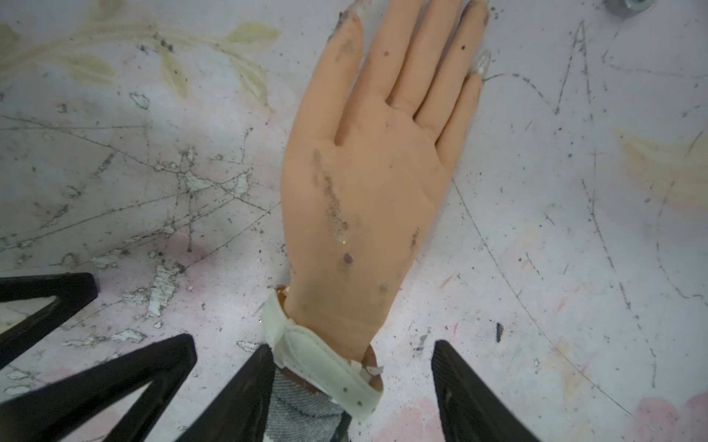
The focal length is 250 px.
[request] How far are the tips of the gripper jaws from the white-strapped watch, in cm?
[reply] 2.0 centimeters
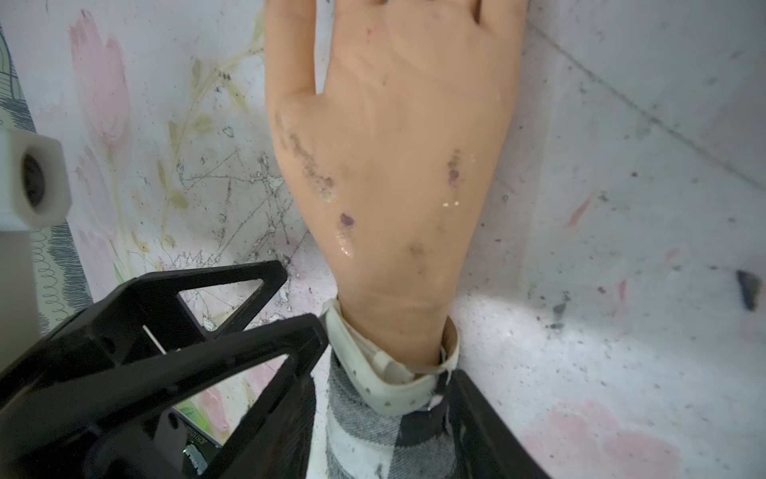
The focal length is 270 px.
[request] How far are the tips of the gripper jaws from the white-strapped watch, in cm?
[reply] 0.6 centimeters
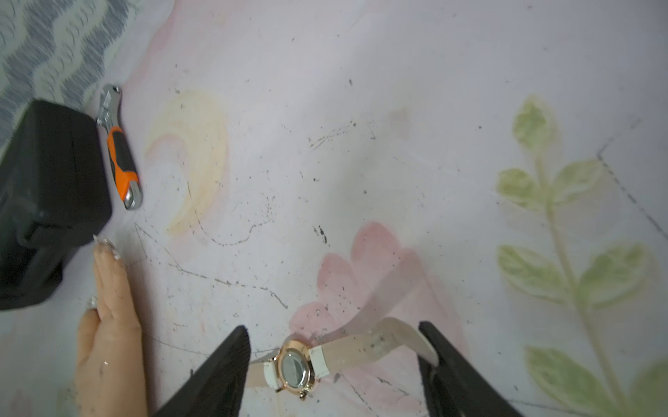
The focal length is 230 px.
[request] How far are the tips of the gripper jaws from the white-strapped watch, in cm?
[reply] 9.6 centimeters
